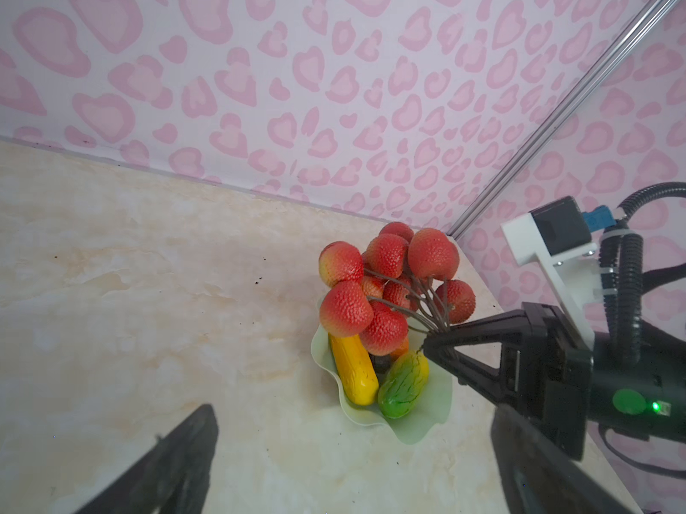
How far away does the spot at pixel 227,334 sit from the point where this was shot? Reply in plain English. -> I'd say 37.6 centimetres.
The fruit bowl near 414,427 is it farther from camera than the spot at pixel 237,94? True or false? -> false
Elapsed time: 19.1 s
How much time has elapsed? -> 19.1 s
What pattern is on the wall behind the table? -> Pink hearts
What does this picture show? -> A black robotic gripper holds a bunch of red, bumpy fruits by their stems over a pale green bowl of other produce on a light tabletop.
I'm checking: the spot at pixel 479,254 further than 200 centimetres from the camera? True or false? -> false
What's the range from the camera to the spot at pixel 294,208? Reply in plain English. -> I'd say 62.0 centimetres.
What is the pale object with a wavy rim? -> It is a bowl.
